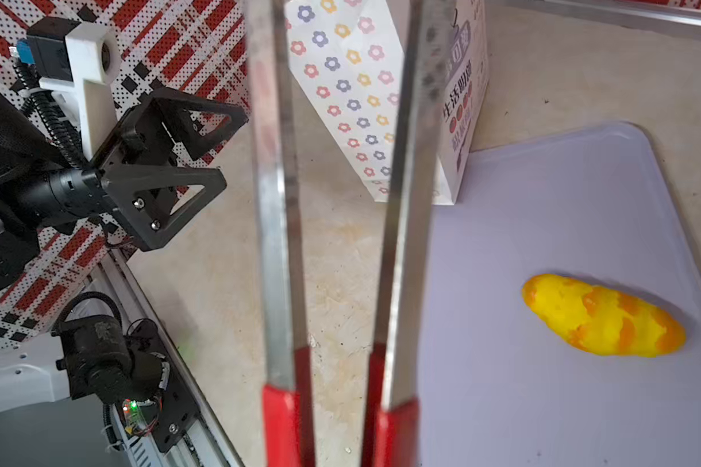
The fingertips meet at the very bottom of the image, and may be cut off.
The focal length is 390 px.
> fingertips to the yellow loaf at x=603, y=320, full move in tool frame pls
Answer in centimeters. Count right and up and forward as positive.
(24.0, -12.3, 21.0)
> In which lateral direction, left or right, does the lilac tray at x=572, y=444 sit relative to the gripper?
right
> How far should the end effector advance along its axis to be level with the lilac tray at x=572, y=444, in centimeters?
16.7
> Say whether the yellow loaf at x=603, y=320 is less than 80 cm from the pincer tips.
Yes
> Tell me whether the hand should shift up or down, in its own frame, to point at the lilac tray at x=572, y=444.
down
